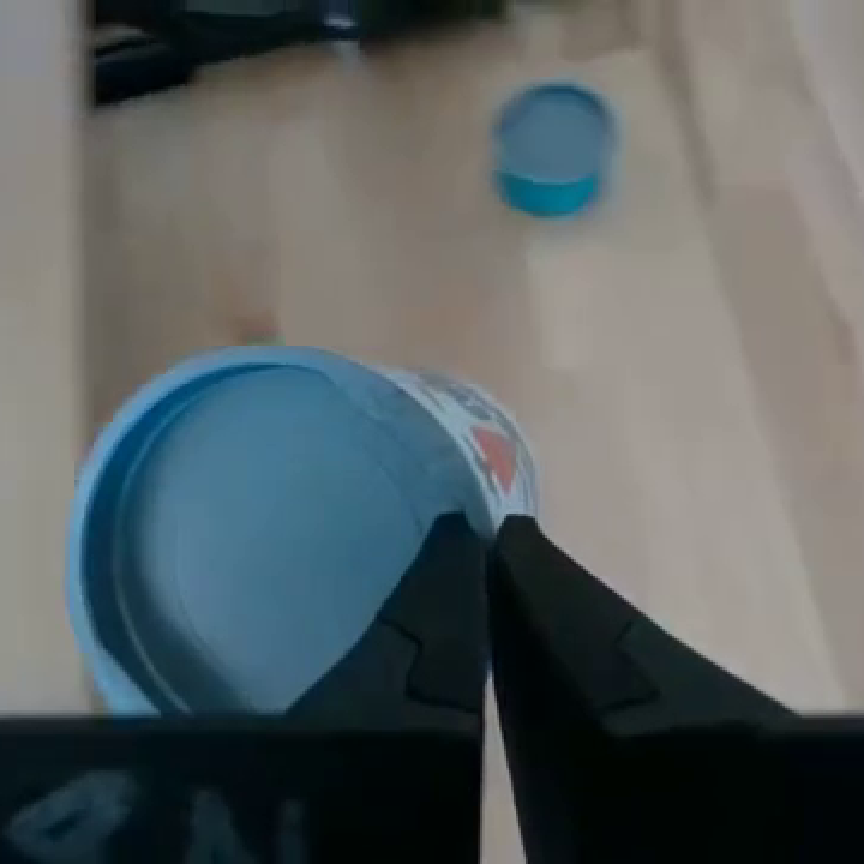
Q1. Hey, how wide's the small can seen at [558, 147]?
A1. 6.2 cm

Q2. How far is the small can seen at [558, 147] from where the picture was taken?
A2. 40.6 cm

